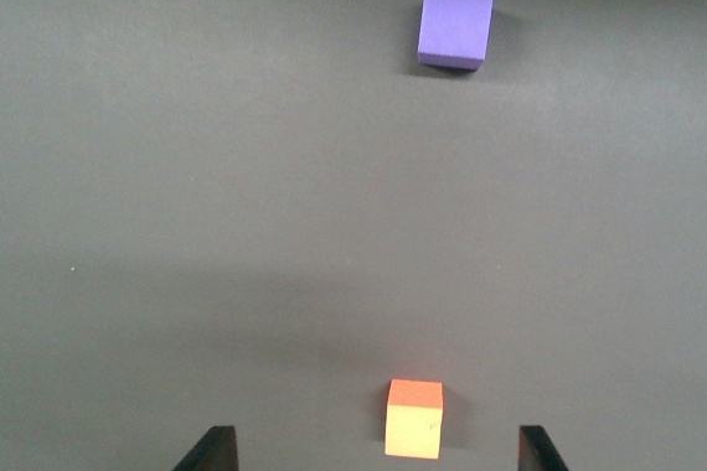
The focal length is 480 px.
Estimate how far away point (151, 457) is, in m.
0.62
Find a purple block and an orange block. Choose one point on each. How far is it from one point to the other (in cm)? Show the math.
Purple block: pixel (455, 24), depth ≈ 42.8 cm
Orange block: pixel (414, 418), depth ≈ 51.9 cm
Gap in the image plane ≈ 38.2 cm
Depth gap = 51.9 - 42.8 = 9.1 cm
Distance = √(gap in the image plane² + depth gap²) = √(38.2² + 9.1²) = 39.3 cm
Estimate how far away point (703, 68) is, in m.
0.48
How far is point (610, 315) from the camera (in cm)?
54.0
